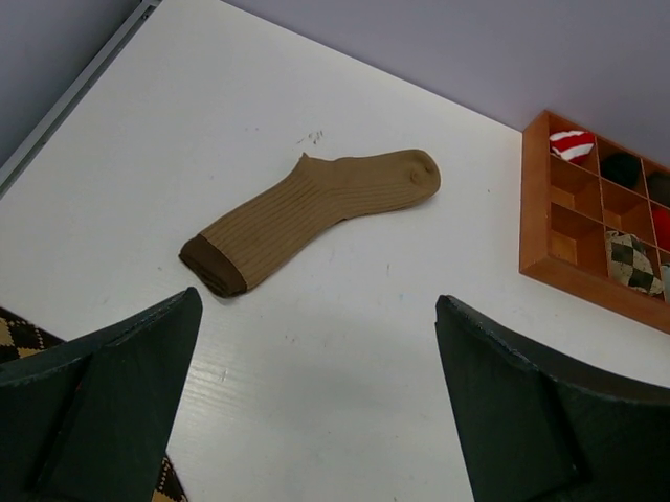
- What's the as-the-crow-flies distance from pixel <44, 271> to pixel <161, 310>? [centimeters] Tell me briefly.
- Approximately 30 cm.
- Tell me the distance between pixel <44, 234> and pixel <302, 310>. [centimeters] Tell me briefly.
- ~24 cm
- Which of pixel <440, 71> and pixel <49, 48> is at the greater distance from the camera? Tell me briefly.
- Pixel <440, 71> sits farther back.
